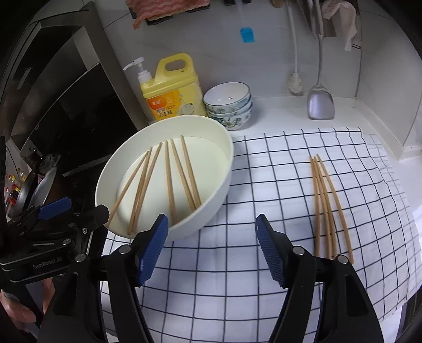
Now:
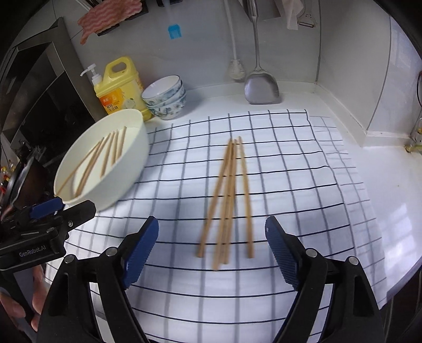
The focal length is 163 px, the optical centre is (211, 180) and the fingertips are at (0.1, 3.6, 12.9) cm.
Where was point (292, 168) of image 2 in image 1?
[362, 184]
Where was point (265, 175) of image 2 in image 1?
[347, 192]
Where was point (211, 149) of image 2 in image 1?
[297, 167]
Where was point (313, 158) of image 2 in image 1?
[373, 173]
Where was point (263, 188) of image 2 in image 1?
[348, 203]
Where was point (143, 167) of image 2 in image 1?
[229, 185]
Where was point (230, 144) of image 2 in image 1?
[312, 161]
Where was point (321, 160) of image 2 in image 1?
[378, 175]
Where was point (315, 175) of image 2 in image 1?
[378, 190]
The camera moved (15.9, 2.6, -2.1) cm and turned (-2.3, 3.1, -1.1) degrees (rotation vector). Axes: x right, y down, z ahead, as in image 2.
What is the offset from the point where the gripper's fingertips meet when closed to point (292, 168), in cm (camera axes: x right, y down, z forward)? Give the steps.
In image 1: (362, 184)
Lens distortion: too large to triangulate
Estimated depth ≈ 26.7 cm
Right of the camera ≈ 14.6 cm
Down from the camera ≈ -2.2 cm
Offset = (right, down, depth) - fingertips = (14.6, -2.2, 26.7) - (0.1, 3.6, 12.9) = (14.5, -5.8, 13.8) cm
If I closed now, would that point be between the fingertips? no
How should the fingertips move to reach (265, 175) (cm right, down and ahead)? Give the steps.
In image 1: (347, 192)
Lens distortion: too large to triangulate
Estimated depth ≈ 27.0 cm
Right of the camera ≈ 9.2 cm
Down from the camera ≈ -0.7 cm
Offset = (right, down, depth) - fingertips = (9.2, -0.7, 27.0) - (0.1, 3.6, 12.9) = (9.1, -4.3, 14.1) cm
If I closed now, would that point be between the fingertips? no
